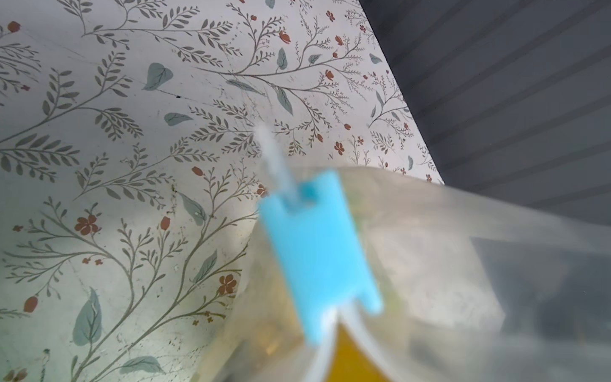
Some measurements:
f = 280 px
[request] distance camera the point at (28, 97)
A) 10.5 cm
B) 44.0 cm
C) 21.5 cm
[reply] C)
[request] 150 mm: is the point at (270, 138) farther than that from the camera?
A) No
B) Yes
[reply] B)
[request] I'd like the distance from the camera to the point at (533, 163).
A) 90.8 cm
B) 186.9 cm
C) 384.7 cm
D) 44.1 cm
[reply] D)
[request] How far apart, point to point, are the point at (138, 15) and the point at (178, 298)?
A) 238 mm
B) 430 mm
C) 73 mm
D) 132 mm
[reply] A)
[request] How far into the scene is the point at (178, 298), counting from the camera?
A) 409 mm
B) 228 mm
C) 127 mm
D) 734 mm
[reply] B)
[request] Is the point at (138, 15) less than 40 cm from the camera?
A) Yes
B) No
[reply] A)
